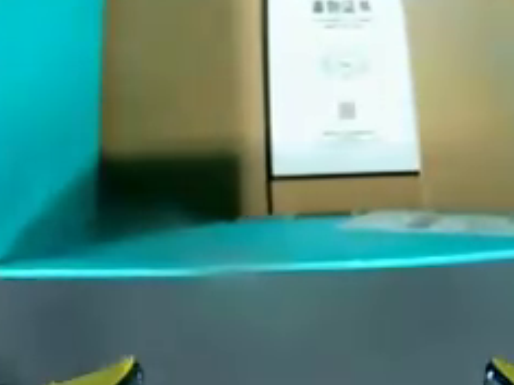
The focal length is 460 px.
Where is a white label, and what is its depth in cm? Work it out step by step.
Pixel: (338, 75)
Edge pixels: (269, 78), (410, 74)
Size in pixels = sqrt((410 - 269)**2 + (78 - 74)**2) = 141 px
Physical size ~ 11.0 cm
Distance from the camera = focal length * physical size / size in pixels = 460 * 11.0 / 141 = 35.9 cm
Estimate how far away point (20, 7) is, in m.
0.218
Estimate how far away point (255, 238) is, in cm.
25.2
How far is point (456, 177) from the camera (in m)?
0.346
